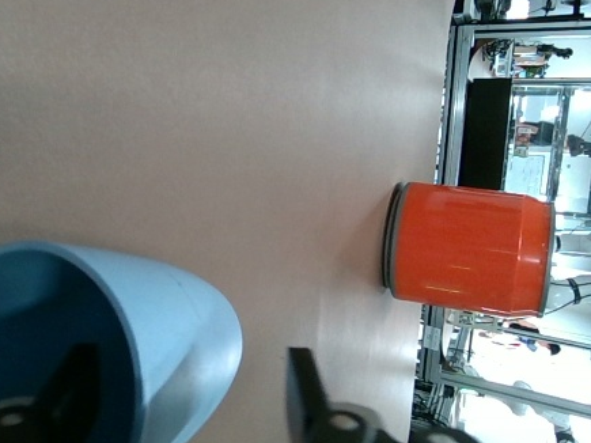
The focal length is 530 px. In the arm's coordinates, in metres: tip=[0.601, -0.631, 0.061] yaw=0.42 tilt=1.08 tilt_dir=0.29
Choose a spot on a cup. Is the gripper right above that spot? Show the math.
Cup: at (182, 324)
Going straight down, the gripper lands at: (192, 391)
Gap right in the picture ~ -0.001 m
Gap up in the picture ~ 0.024 m
Picture right, in the arm's axes = (cos(yaw), sin(yaw)) = (cos(0.42), sin(0.42)) = (0.913, 0.408)
Picture up, in the arm's axes = (-sin(yaw), cos(yaw)) = (-0.408, 0.913)
Move = gap right * picture right + gap up * picture up = -0.001 * (0.913, 0.408) + 0.024 * (-0.408, 0.913) = (-0.011, 0.022) m
New position = tip + move = (0.601, -0.631) + (-0.011, 0.022) = (0.590, -0.609) m
Distance to move = sqrt((-0.011)**2 + 0.022**2) = 0.025 m
Lined up (within 0.02 m)? 0.025 >= 0.02, so no
